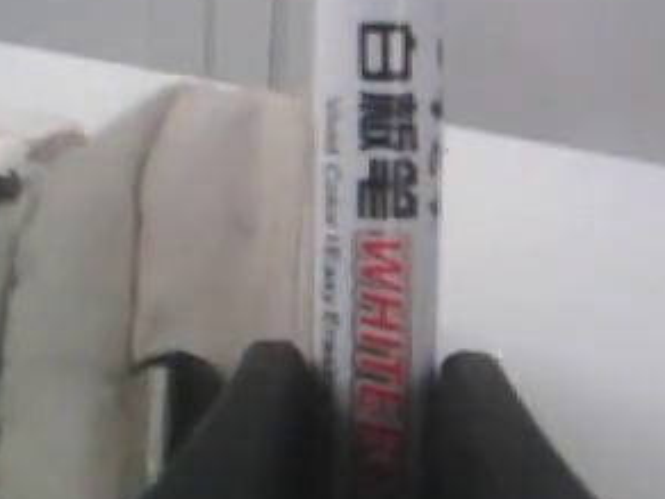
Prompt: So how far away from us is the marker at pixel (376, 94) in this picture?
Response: 0.104 m.

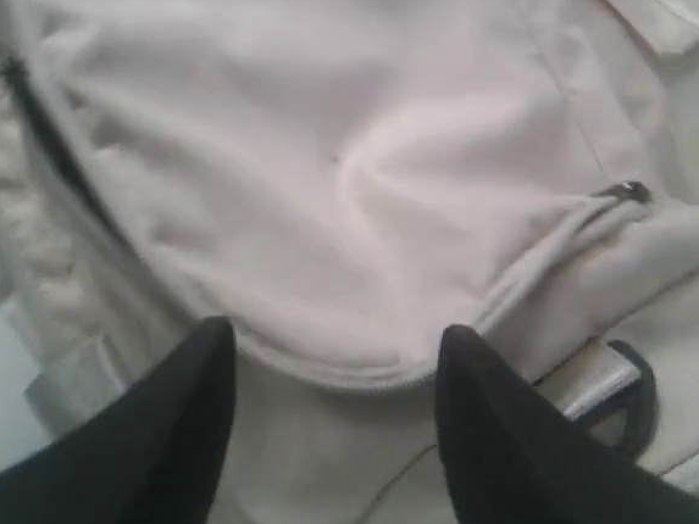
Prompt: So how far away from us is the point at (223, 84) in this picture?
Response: 0.277 m.

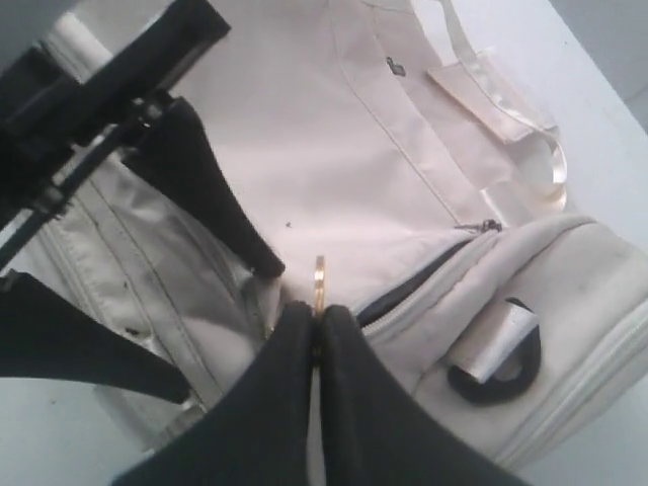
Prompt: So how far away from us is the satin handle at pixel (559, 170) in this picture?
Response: 0.485 m.

